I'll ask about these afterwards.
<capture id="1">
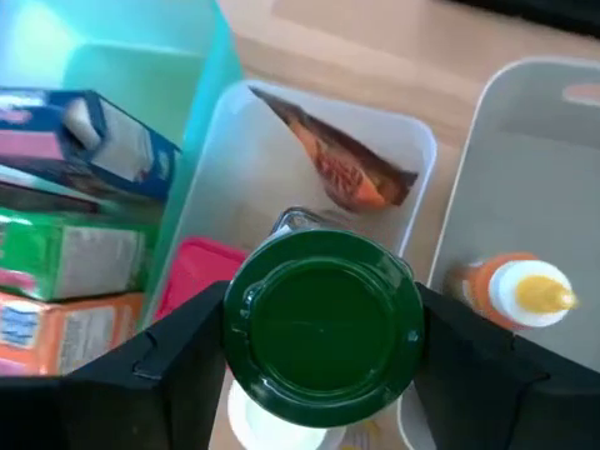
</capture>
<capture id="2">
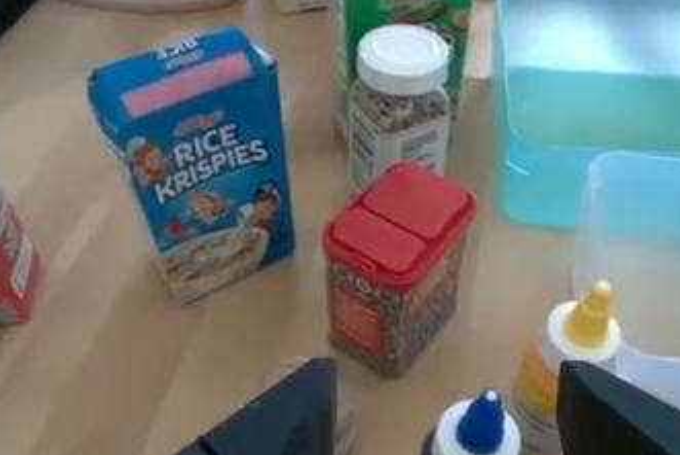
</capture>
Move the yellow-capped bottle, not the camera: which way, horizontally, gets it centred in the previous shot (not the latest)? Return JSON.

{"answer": "left"}

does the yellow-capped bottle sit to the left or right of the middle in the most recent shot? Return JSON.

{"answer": "right"}

